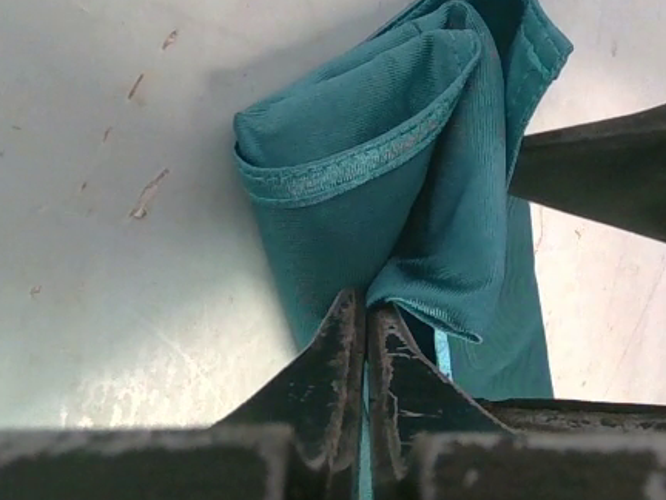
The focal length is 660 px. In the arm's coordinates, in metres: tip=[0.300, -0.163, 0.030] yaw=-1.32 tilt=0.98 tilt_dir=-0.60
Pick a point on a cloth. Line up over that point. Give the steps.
Cloth: at (380, 144)
Spot straight below the gripper: (298, 286)
Offset right in the image ≈ -0.001 m
Offset up in the image ≈ 0.038 m
Image right, in the arm's axes = (cos(yaw), sin(yaw)) = (cos(-1.32), sin(-1.32)) = (0.248, -0.969)
Image up, in the arm's axes = (-sin(yaw), cos(yaw)) = (0.969, 0.248)
Move = offset right × image right + offset up × image up = -0.001 × (0.248, -0.969) + 0.038 × (0.969, 0.248) = (0.037, 0.010) m
Target = tip + move = (0.300, -0.163) + (0.037, 0.010) = (0.337, -0.153) m
Length of the move = √(0.037² + 0.010²) = 0.038 m
Lined up before the move (within 0.02 m)? 0.038 ≥ 0.02, so no
